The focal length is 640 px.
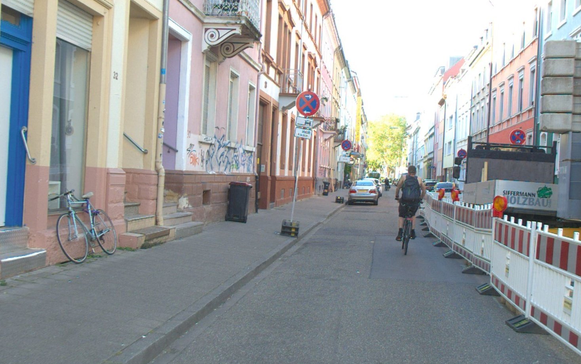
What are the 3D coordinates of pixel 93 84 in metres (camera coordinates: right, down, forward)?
(-2.98, -1.40, 9.61)

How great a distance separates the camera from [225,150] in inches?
684

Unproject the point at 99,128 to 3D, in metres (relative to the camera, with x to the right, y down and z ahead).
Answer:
(-2.88, -0.77, 9.61)

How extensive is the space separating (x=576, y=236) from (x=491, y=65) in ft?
141

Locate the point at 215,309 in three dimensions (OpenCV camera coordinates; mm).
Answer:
(-833, 1348, 7115)

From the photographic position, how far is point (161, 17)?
38.8ft

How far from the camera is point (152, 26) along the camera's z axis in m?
11.8

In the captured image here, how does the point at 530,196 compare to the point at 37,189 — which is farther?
the point at 530,196

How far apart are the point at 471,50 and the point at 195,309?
5731cm

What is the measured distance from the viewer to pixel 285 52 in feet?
89.0

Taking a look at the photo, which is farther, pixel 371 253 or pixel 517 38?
pixel 517 38

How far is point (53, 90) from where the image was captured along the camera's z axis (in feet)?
31.1

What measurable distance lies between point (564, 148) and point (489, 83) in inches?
1467

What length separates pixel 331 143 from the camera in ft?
174

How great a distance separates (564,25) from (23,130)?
26.1 meters

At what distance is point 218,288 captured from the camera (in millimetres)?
7981

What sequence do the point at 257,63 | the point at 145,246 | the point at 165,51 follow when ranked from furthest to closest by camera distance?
the point at 257,63 > the point at 165,51 > the point at 145,246

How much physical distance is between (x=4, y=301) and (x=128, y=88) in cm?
649

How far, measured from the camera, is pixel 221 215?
1681cm

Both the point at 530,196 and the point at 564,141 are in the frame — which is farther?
the point at 530,196

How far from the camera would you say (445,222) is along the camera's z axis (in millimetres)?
15029

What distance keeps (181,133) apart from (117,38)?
12.9ft

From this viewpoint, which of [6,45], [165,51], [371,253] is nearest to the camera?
[6,45]
